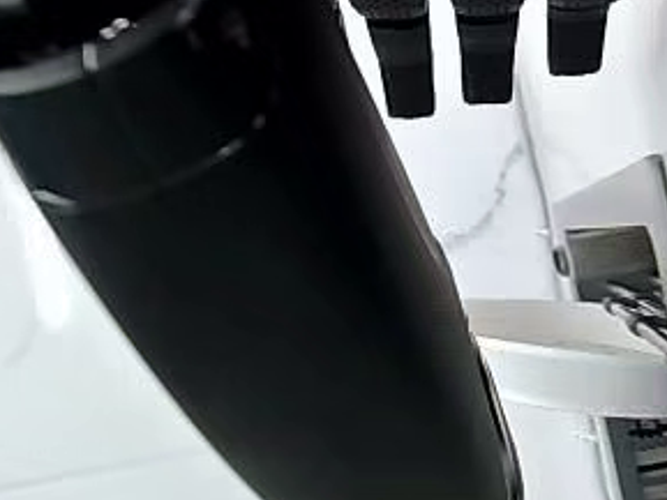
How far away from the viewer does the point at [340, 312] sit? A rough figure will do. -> about 7 centimeters
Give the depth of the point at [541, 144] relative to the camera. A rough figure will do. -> about 64 centimeters
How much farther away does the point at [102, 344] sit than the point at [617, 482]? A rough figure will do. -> about 19 centimeters
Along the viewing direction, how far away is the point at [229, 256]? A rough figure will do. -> about 6 centimeters
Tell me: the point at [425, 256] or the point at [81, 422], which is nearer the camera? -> the point at [425, 256]
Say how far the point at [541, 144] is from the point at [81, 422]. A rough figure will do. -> about 50 centimeters
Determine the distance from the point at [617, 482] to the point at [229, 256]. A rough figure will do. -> about 52 centimeters
